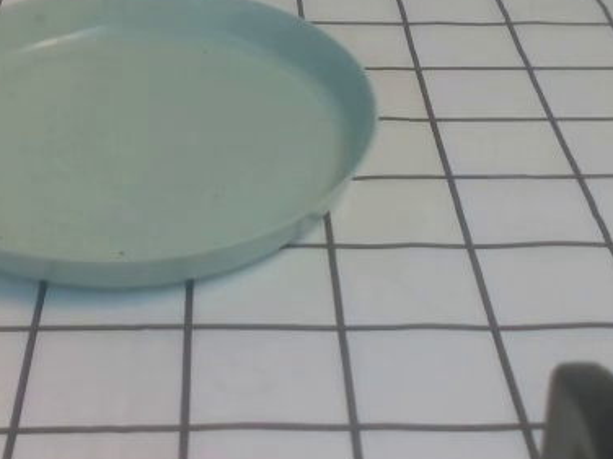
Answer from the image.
How far into the scene is pixel <587, 347>, counting from the camera?
31.5 centimetres

Could you work out the distance between pixel <22, 52> and pixel <44, 4>?
2.5 centimetres

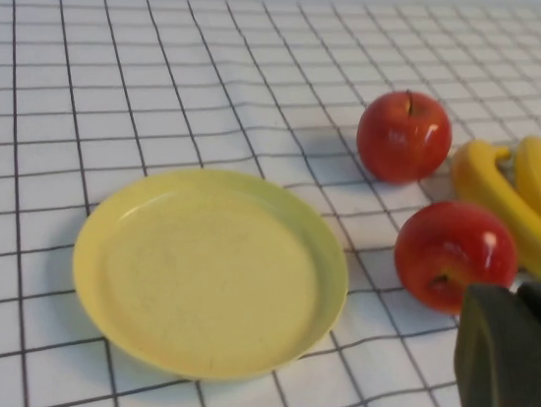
How far into the scene is pixel <67, 317>, counting from the camera?
37.1 centimetres

Could you work out the distance between pixel <167, 372> and pixel <502, 290>?
27.0 centimetres

